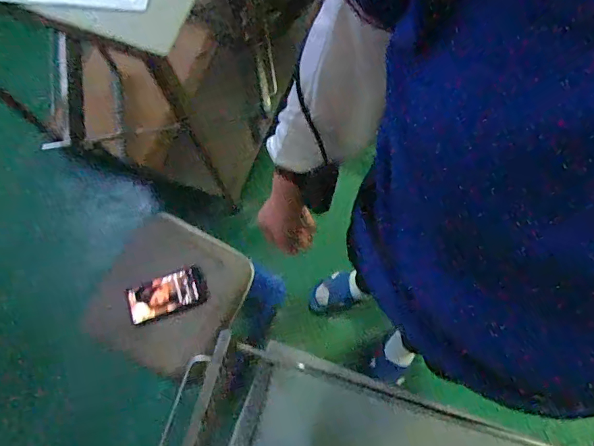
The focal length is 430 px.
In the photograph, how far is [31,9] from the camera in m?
0.709

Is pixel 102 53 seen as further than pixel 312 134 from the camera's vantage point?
Yes

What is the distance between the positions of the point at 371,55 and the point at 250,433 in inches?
28.16

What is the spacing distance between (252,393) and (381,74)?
25.52 inches

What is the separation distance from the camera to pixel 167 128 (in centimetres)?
101.1

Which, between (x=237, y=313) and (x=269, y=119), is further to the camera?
(x=269, y=119)

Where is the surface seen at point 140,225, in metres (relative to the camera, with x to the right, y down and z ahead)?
(-0.357, 0.005, 0.979)

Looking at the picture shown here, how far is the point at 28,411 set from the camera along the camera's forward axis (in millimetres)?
792

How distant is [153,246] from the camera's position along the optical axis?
95.8 cm

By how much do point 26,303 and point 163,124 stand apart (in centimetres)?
47.1

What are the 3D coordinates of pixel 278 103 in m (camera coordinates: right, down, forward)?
(-0.046, -0.294, 1.058)

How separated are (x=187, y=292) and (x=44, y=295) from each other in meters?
0.281

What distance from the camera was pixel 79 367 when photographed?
844 millimetres

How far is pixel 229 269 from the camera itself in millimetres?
974

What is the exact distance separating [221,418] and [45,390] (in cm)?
34.0

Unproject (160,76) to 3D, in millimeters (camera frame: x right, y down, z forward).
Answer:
(-262, -280, 823)

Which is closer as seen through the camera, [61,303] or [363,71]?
[363,71]

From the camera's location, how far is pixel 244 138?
1.100 meters

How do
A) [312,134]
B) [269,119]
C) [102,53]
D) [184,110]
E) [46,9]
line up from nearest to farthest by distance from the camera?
[312,134]
[46,9]
[102,53]
[184,110]
[269,119]

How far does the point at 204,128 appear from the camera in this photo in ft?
3.407

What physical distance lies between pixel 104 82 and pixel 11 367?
1.878 ft

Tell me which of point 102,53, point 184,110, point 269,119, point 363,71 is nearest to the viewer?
point 363,71

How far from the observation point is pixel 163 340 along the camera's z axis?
35.88 inches
